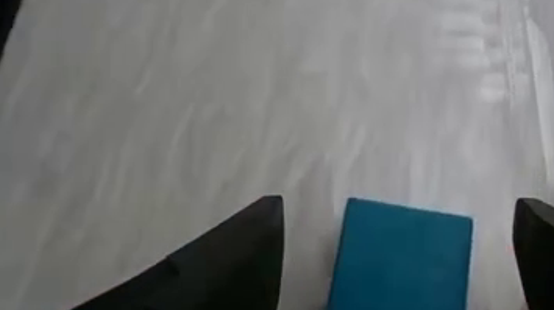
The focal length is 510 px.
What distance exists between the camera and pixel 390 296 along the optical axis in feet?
0.352

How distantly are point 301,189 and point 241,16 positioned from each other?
0.213 feet

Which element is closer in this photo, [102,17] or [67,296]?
[67,296]

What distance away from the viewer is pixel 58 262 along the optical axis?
15.2cm

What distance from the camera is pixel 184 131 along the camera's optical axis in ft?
0.528

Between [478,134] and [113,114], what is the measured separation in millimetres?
113

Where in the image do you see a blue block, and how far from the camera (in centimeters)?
[401,278], 10.8 centimeters

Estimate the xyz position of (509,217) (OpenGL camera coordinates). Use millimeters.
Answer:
(67, -18, -137)

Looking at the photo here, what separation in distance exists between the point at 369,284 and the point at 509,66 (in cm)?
9.0

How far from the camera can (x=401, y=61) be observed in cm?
15.9

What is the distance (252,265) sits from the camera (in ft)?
0.248

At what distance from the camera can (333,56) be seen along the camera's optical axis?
16.3 centimetres

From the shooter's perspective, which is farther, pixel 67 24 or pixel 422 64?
pixel 67 24

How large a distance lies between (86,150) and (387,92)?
0.308ft

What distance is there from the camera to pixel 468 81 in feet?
0.503

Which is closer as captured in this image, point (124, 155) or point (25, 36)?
point (124, 155)

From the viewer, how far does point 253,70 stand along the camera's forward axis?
6.50 inches

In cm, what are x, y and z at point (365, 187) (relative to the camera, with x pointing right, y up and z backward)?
(2.6, -1.0, -14.7)
